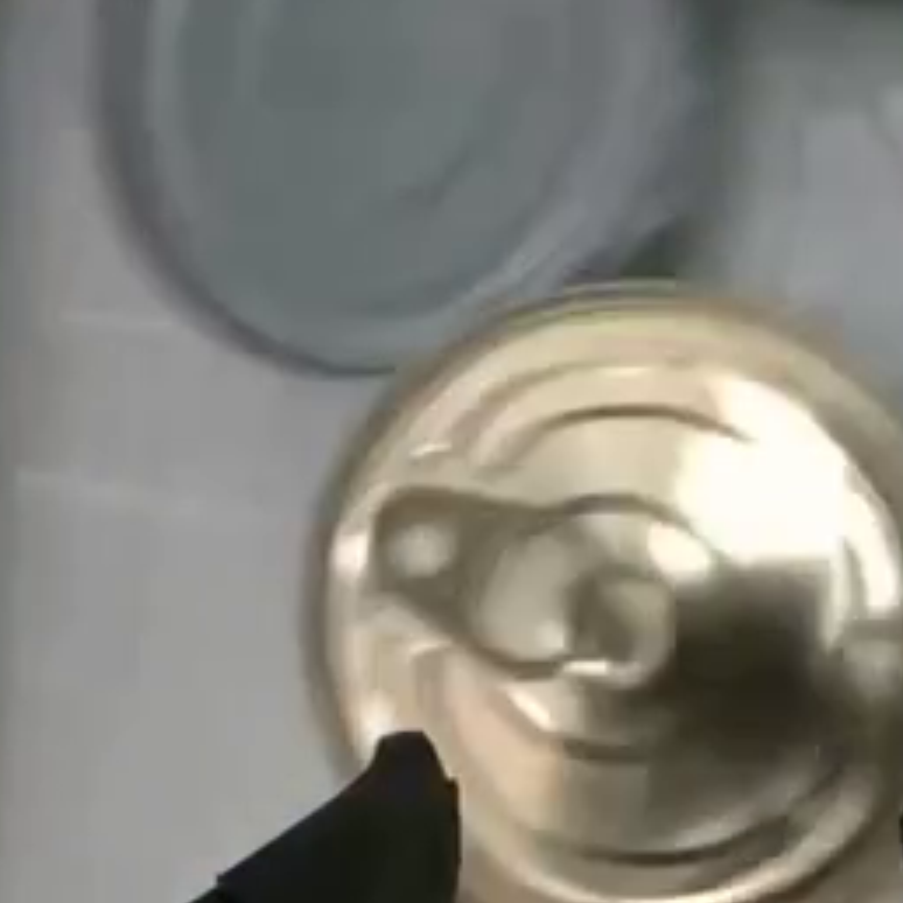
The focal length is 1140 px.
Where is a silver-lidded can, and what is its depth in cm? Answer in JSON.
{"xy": [390, 138], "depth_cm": 15.5}
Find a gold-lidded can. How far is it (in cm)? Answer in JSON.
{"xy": [635, 628], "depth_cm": 12.8}
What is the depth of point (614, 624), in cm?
12.8
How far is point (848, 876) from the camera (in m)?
0.12
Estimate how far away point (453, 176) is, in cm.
15.5
